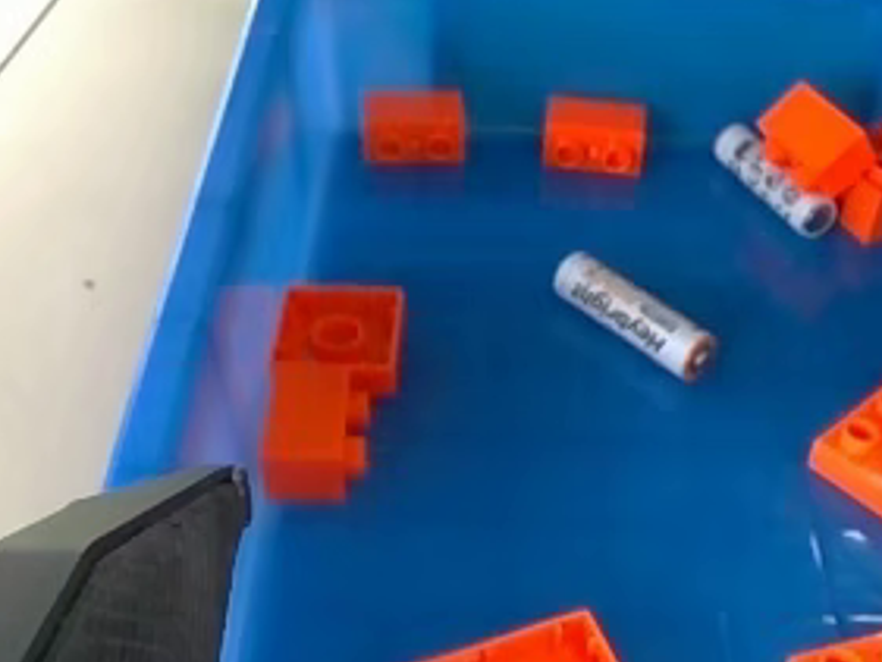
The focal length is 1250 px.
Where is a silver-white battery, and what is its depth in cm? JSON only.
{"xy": [604, 293], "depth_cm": 32.3}
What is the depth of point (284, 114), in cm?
32.4
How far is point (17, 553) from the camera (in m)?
0.077
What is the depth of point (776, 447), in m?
0.301
